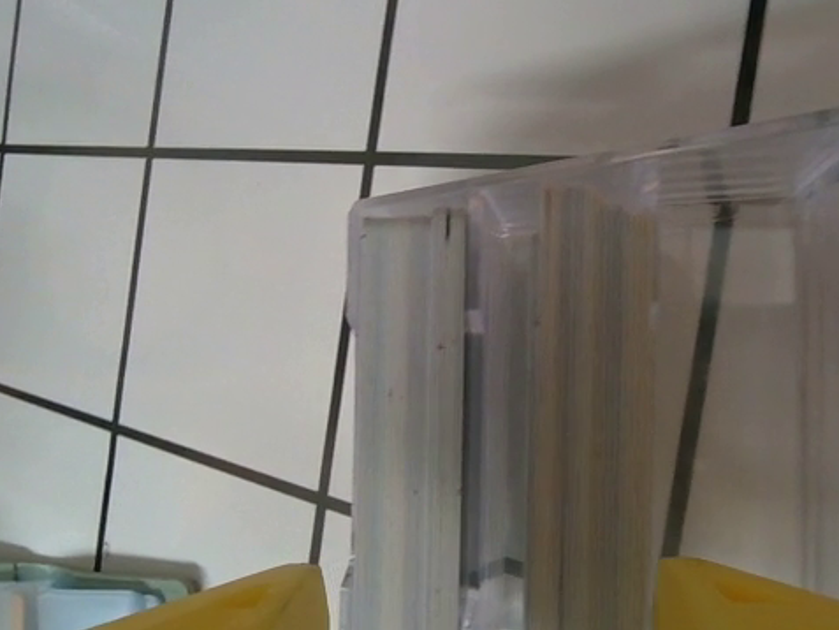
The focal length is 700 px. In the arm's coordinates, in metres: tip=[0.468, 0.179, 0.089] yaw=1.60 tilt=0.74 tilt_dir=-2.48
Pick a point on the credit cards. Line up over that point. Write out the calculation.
Credit cards: pixel (598, 440)
Going straight down, the gripper lands at: (508, 588)
Gap right in the image ~ 0.012 m
Gap up in the image ~ 0.021 m
Image right, in the arm's axes = (cos(yaw), sin(yaw)) = (cos(1.60), sin(1.60)) = (-0.029, 1.000)
Image up, in the arm's axes = (-sin(yaw), cos(yaw)) = (-1.000, -0.029)
Move = gap right * image right + gap up * image up = 0.012 * (-0.029, 1.000) + 0.021 * (-1.000, -0.029) = (-0.021, 0.011) m
Goal = tip + move = (0.468, 0.179) + (-0.021, 0.011) = (0.447, 0.190) m
Distance to move = sqrt((-0.021)**2 + 0.011**2) = 0.024 m
Already lined up (within 0.02 m)? 0.024 >= 0.02, so no
